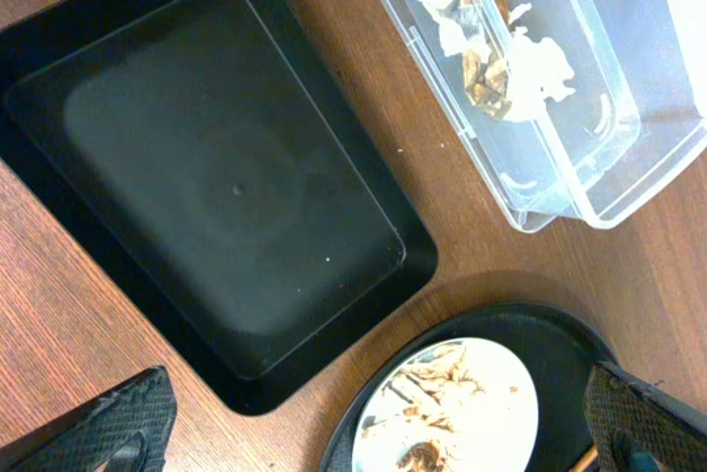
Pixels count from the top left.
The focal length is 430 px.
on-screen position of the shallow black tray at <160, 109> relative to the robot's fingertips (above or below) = Above.
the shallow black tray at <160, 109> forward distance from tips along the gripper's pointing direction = 22 centimeters.
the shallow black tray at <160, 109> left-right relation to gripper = Left.
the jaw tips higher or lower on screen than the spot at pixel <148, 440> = Higher.
